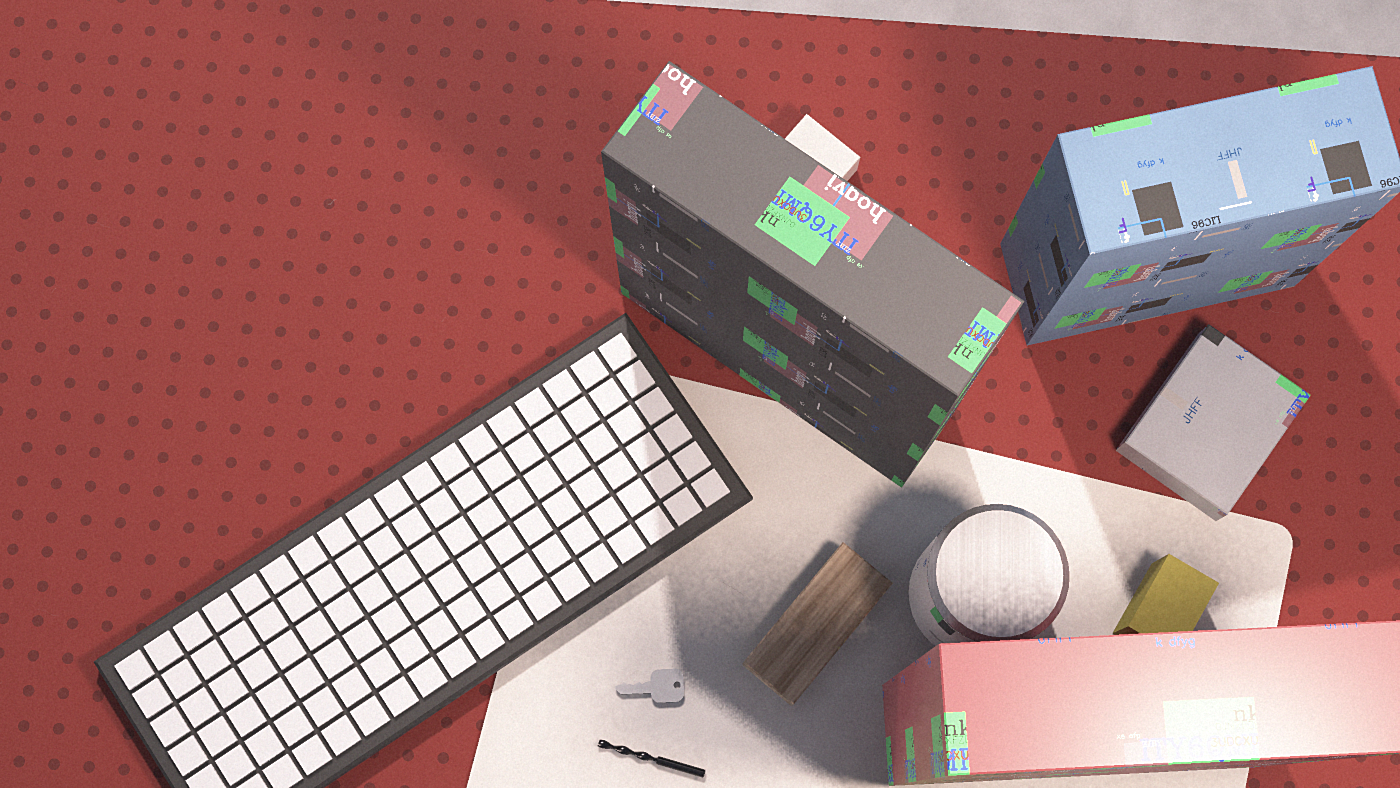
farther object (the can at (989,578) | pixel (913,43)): pixel (913,43)
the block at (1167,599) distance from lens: 3.9 feet
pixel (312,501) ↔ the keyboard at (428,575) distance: 0.3 feet
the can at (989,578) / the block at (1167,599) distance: 0.4 feet
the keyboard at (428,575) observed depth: 4.0 feet
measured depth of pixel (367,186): 4.2 feet
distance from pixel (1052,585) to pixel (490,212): 1.3 feet
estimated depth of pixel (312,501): 4.1 feet
